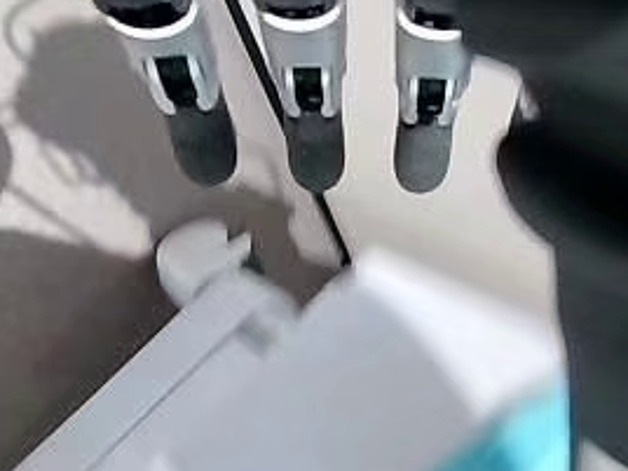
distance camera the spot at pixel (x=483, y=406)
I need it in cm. Somewhere near 50 cm.
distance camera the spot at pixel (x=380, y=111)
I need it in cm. Somewhere near 73 cm.
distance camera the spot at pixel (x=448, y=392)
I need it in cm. Somewhere near 52 cm.
